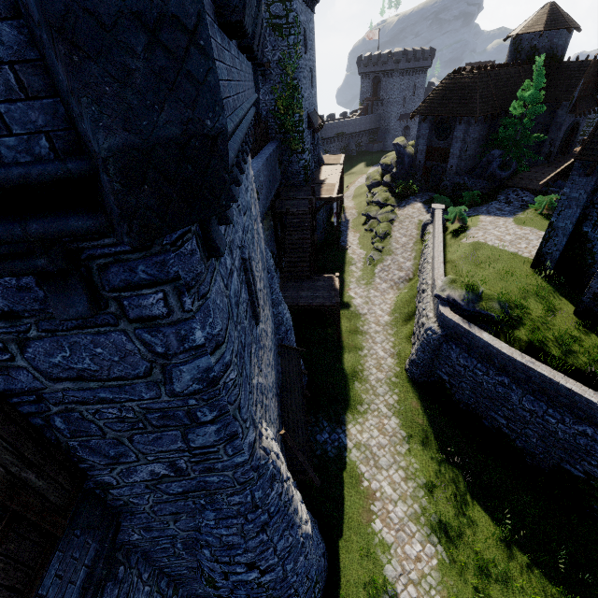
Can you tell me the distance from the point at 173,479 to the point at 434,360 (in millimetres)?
14003

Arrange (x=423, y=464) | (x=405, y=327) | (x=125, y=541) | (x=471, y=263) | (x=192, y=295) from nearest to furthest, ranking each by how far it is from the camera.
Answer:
1. (x=192, y=295)
2. (x=125, y=541)
3. (x=423, y=464)
4. (x=471, y=263)
5. (x=405, y=327)

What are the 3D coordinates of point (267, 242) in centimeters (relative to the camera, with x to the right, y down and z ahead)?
(-244, -440, 2330)

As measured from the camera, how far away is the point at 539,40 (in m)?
30.6

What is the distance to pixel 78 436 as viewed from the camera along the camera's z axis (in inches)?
161

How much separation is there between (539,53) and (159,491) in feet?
156

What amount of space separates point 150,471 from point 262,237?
29.8 ft

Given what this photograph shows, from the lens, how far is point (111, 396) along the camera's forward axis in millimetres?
3666

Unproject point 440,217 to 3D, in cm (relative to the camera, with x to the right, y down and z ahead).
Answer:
(1144, -661, 2416)

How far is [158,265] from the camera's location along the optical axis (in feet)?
9.05

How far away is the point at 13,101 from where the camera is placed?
5.11 feet

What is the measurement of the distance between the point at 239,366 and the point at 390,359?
1564 centimetres

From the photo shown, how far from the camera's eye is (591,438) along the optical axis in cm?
1063

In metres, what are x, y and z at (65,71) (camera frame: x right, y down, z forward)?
(-1.09, -1.06, 1.40)

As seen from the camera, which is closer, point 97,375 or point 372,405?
point 97,375

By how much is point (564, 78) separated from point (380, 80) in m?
41.1

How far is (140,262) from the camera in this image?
8.77ft

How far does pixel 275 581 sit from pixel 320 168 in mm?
34427

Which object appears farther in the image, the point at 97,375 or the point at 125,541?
the point at 125,541

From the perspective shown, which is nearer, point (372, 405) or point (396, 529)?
point (396, 529)

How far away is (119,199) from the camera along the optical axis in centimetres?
180

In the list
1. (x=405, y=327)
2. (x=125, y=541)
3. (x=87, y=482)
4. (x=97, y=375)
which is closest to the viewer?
(x=97, y=375)

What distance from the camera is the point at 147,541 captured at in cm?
649
